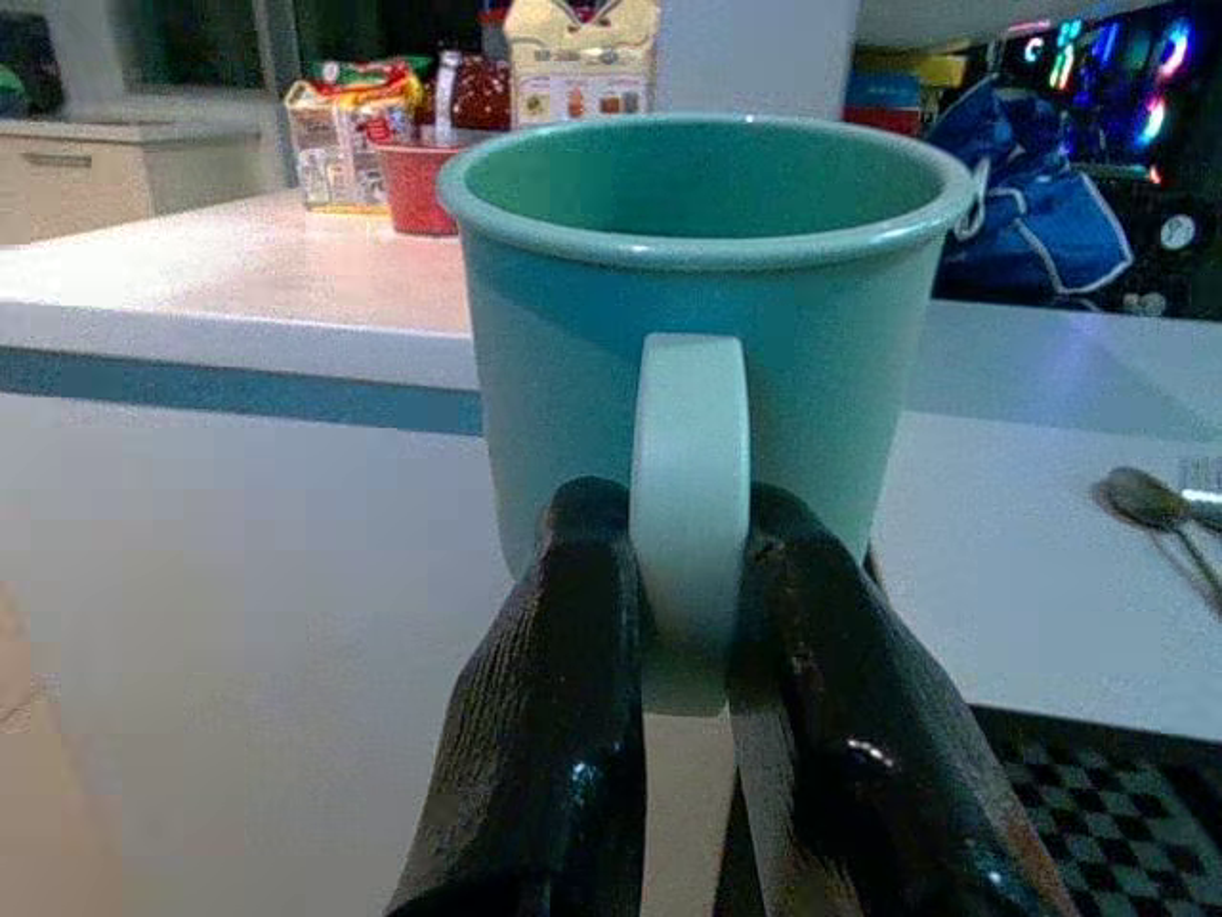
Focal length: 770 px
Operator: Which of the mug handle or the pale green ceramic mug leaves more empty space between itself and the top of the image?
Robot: the mug handle
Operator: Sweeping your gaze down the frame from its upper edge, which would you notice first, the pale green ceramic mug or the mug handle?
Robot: the pale green ceramic mug
